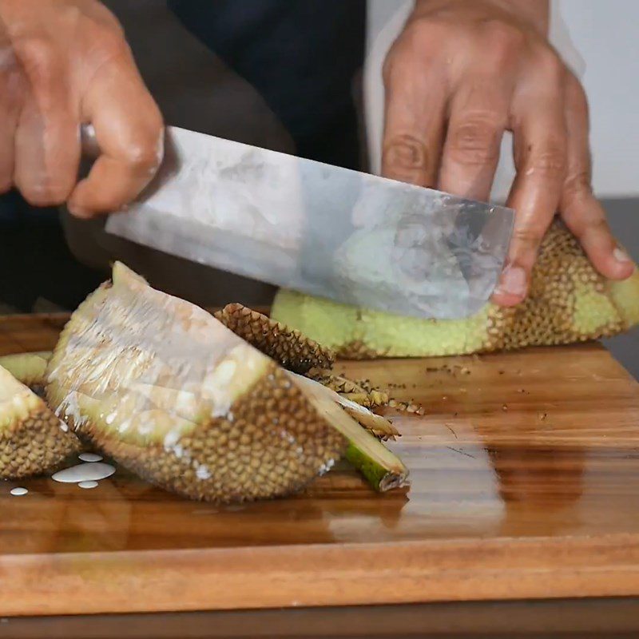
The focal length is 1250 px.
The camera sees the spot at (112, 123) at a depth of 600 millimeters.
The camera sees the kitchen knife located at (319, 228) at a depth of 612 millimeters.
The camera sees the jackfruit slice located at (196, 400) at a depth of 485 millimeters.
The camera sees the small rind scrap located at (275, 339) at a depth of 548 millimeters.
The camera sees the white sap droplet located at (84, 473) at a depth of 509 millimeters.
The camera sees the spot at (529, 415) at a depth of 565 millimeters.
